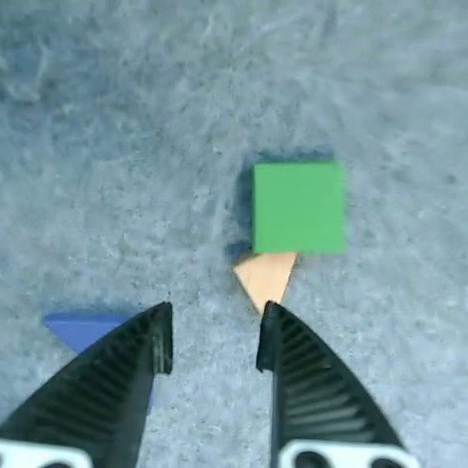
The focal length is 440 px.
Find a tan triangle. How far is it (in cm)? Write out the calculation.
Location: (265, 276)
Edge pixels: (245, 290), (296, 259)
Size in pixels = sqrt((296 - 245)^2 + (290 - 259)^2) = 60 px
True size ≈ 2.5 cm
Distance from the camera = focal length * true size / size in pixels = 440 * 2.5 / 60 = 18.3 cm
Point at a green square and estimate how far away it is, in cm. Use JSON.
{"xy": [296, 207], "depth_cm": 17.0}
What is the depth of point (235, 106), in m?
0.172
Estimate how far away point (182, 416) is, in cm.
21.4
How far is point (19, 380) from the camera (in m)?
0.205
